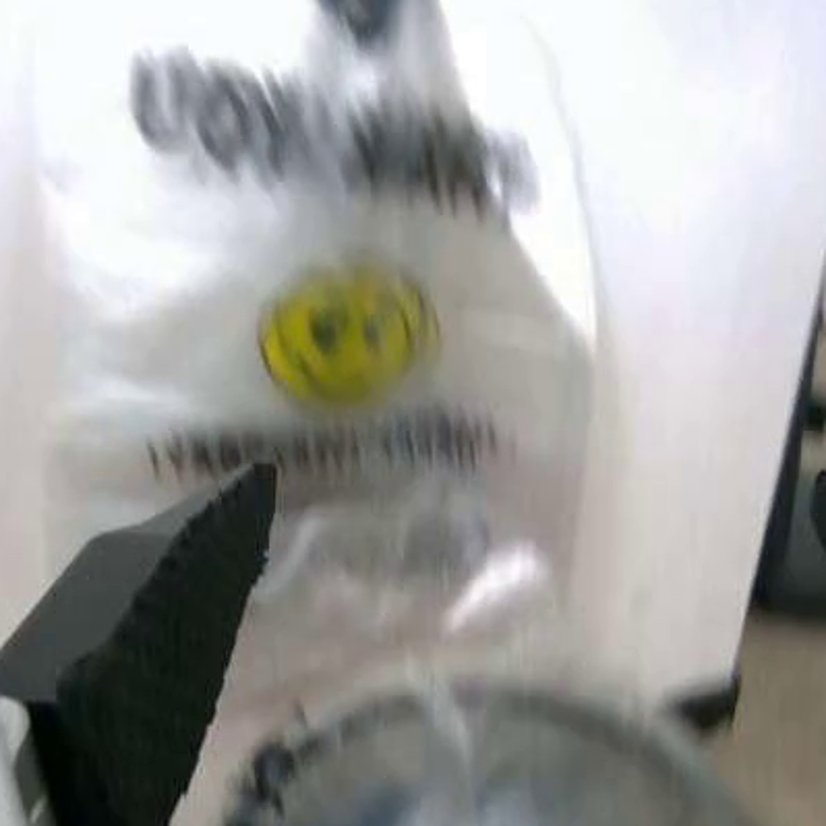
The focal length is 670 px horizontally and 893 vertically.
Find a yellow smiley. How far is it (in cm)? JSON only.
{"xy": [350, 330], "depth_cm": 41.7}
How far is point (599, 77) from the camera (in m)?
0.50
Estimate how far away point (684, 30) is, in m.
0.53
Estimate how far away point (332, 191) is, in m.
0.39
